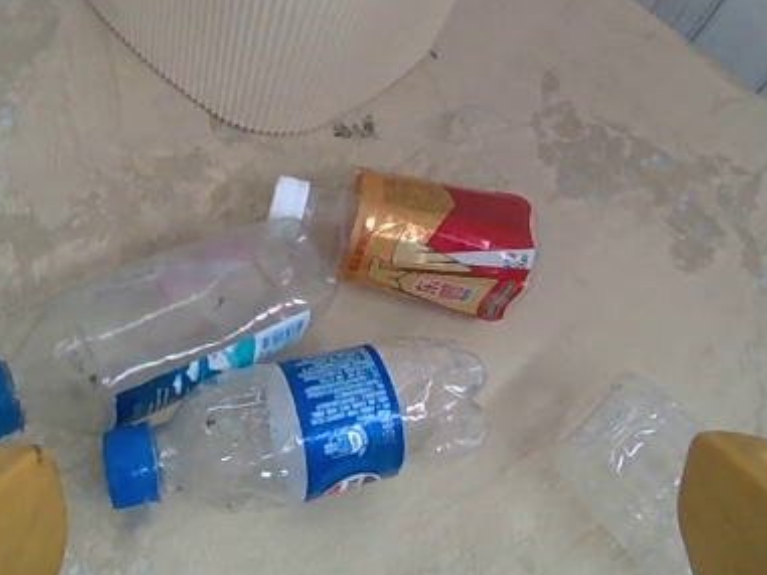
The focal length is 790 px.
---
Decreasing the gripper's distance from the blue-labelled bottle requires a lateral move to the left.
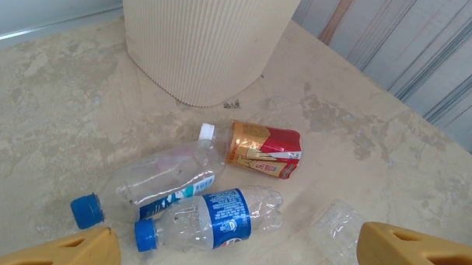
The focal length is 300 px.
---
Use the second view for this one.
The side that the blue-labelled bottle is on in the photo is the left.
